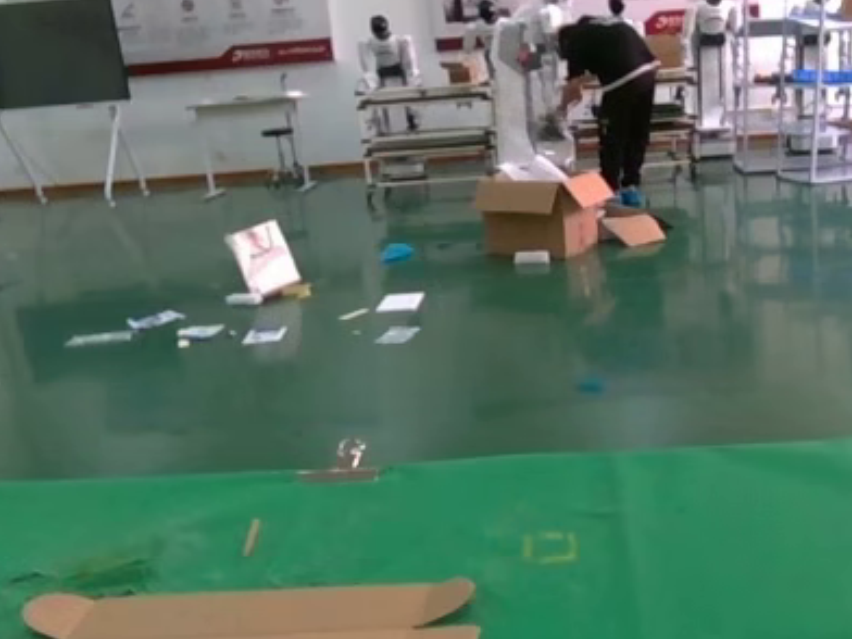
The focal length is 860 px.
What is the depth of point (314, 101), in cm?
648.8
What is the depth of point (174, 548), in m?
0.666
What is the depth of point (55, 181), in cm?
639.8
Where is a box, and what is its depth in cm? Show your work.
Position in the image: (529, 214)
Edge pixels: (483, 217), (596, 214)
Size in the image = sqrt((596 - 483)^2 + (217 - 214)^2) = 113 px
True size: about 63.1 cm
Depth = focal length * true size / size in the image = 860 * 63.1 / 113 = 480.2 cm
